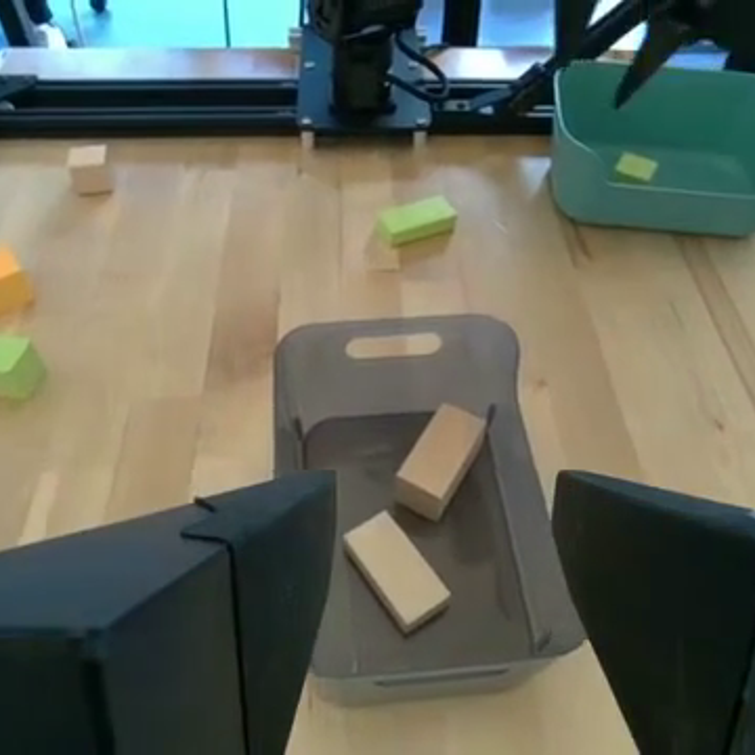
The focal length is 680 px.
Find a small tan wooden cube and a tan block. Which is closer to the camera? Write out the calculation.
Small tan wooden cube: pixel (91, 168), depth: about 58.6 cm
Tan block: pixel (407, 586), depth: about 36.2 cm
Depths: 36.2 < 58.6
Closer to the camera: tan block
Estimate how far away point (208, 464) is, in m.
0.431
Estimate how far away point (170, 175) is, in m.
0.626
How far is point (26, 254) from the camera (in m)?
0.552
